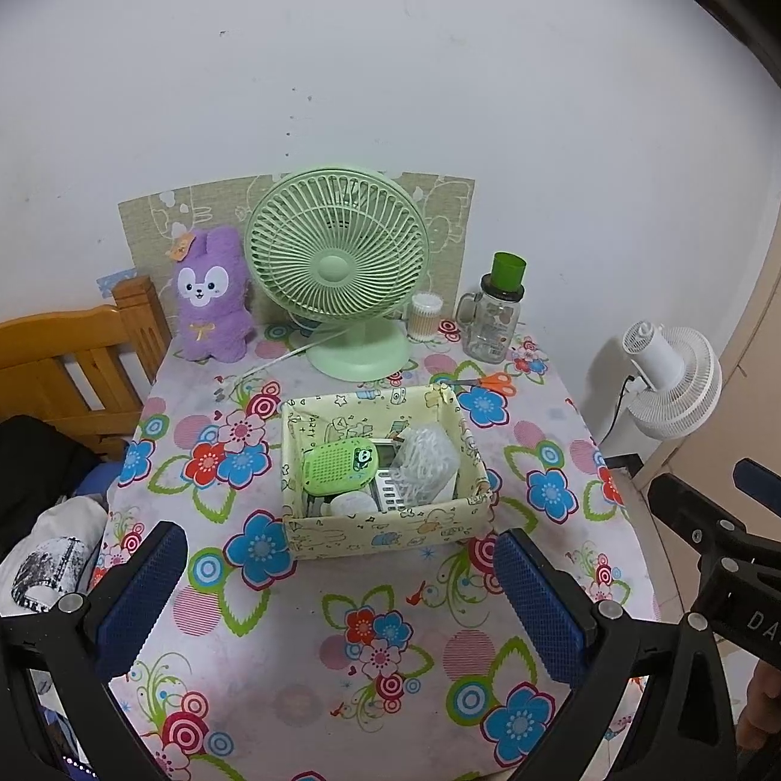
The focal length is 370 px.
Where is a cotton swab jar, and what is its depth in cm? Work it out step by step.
Position in the image: (425, 316)
Opposite edges: (418, 342), (426, 292)
Span in the image = √((426 - 418)² + (342 - 292)²) = 51 px
Physical span ≈ 9.0 cm
Distance = focal length · physical span / span in the image = 370 · 9.0 / 51 = 65.3 cm
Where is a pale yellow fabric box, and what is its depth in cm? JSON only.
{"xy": [388, 532], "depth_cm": 33.7}
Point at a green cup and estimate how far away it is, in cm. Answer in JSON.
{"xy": [508, 271], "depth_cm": 47.5}
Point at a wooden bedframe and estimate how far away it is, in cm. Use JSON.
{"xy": [46, 373], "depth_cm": 66.4}
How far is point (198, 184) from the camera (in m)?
0.470
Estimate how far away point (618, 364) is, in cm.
80.5
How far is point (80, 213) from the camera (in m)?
0.458
